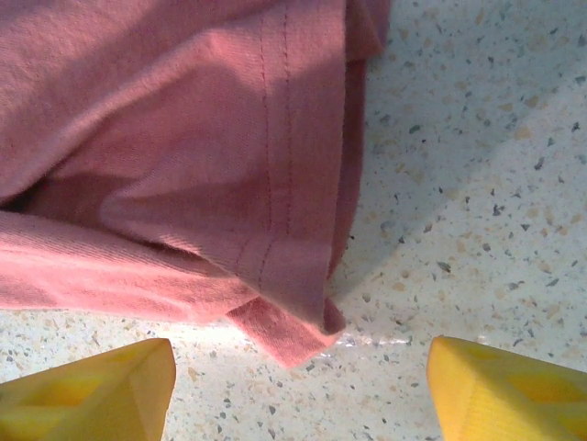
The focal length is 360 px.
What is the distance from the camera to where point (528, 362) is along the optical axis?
0.074 meters

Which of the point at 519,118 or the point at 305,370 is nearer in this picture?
the point at 519,118

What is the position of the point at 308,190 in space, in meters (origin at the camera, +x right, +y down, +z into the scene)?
(0.004, -0.009, 0.102)

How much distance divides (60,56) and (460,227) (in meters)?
0.137

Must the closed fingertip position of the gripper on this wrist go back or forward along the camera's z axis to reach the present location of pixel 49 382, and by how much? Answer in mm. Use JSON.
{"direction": "back", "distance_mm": 23}

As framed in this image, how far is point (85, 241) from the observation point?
10.9 centimetres

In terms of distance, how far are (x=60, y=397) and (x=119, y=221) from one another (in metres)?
0.054

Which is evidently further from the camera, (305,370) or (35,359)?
(35,359)

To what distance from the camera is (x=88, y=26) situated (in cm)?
10.8

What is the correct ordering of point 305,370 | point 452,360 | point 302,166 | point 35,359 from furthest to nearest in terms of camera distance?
1. point 35,359
2. point 305,370
3. point 302,166
4. point 452,360

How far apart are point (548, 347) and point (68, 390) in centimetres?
13.0

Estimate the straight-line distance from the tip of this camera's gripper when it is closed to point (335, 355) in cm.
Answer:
3.6

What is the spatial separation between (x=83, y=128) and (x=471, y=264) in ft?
0.431

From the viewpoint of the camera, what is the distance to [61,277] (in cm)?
13.1

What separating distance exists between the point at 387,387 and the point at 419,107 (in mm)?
92

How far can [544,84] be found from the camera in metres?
0.099

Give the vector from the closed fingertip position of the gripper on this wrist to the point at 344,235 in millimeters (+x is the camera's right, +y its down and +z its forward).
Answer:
(14, -31, 21)

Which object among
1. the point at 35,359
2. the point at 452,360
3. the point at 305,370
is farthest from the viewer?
the point at 35,359

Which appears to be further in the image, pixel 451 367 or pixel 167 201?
pixel 167 201

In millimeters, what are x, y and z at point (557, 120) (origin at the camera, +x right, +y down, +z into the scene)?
(74, -29, 100)

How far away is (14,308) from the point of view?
147 millimetres

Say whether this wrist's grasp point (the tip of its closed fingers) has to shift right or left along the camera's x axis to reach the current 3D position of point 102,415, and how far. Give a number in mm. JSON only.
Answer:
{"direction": "left", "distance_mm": 35}

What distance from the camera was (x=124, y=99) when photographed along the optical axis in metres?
0.112

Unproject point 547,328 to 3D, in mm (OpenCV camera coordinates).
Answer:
(77, 32, 109)

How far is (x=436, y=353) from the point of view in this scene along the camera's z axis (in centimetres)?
8.9

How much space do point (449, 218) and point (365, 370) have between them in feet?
0.194

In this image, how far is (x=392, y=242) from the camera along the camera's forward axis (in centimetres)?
11.5
